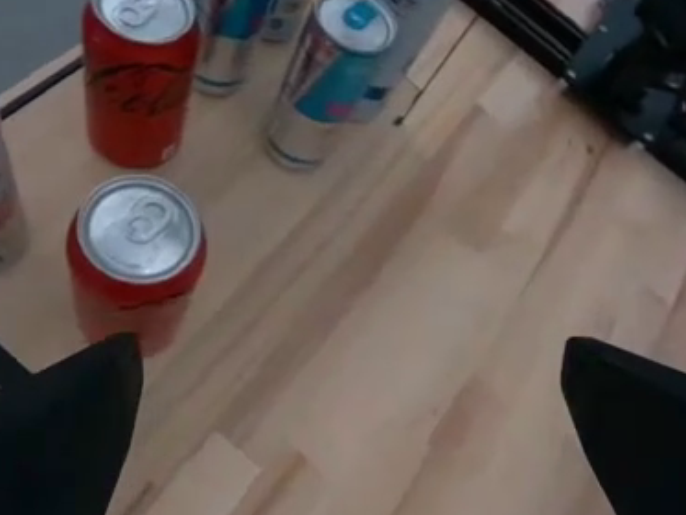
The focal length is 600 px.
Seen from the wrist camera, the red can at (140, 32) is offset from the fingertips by ten centimetres left.
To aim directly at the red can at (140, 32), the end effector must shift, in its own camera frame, up.
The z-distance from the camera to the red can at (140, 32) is thirty-two centimetres.
